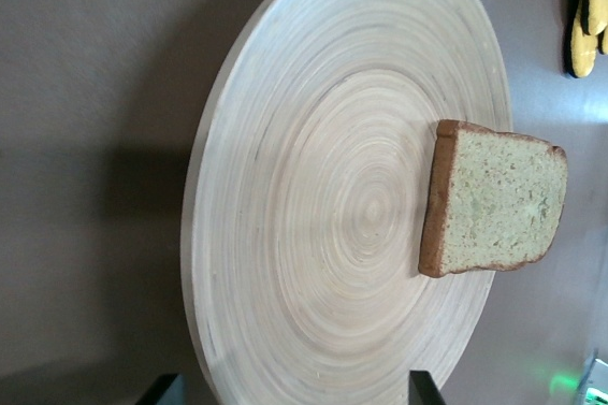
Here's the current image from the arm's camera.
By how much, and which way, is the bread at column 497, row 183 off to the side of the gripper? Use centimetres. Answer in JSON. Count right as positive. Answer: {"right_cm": 14.4}
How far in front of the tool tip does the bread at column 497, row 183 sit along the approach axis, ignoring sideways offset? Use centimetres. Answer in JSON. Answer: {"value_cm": 16.3}
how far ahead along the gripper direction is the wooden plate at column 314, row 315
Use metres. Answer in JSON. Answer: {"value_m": 0.081}
